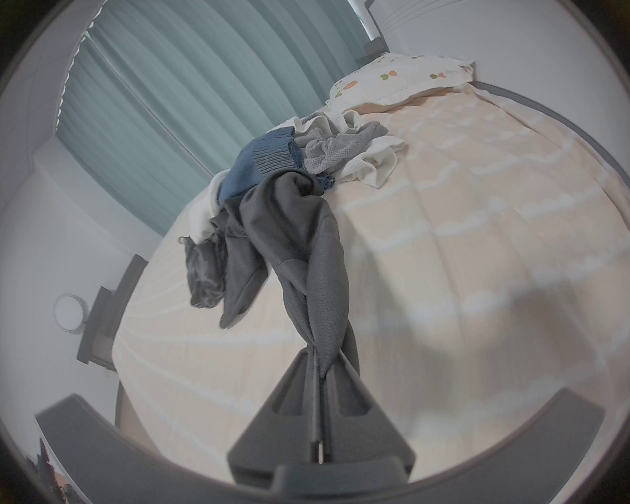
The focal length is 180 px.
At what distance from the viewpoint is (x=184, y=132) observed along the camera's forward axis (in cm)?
116.4

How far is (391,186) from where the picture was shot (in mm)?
211

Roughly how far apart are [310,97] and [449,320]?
4.930 ft

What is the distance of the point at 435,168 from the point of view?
18.8cm

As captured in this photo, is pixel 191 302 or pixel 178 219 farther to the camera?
pixel 178 219

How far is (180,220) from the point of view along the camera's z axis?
1161 mm

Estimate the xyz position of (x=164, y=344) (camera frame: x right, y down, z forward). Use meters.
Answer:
(-0.352, 0.212, 0.302)

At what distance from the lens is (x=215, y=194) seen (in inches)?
11.57

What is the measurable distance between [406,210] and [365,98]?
0.384 meters

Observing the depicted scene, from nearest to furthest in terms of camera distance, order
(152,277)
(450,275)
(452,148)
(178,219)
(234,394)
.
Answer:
(450,275) < (234,394) < (452,148) < (152,277) < (178,219)

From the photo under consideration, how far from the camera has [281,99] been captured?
3.426ft

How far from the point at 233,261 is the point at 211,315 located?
0.353ft

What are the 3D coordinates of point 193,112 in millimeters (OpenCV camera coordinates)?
(-997, -1154, 1042)

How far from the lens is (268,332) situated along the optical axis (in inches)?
7.18

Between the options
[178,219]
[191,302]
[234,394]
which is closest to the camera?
[234,394]

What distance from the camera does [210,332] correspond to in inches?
9.26

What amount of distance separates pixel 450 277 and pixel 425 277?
20 millimetres

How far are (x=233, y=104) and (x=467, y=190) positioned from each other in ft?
5.267

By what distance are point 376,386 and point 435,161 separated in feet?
0.863

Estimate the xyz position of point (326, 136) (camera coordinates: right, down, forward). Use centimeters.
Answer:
(2.2, -20.8, 28.4)

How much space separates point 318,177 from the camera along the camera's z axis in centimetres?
27.0

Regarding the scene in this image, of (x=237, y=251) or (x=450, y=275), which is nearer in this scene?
(x=450, y=275)

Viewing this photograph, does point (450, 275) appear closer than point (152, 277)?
Yes
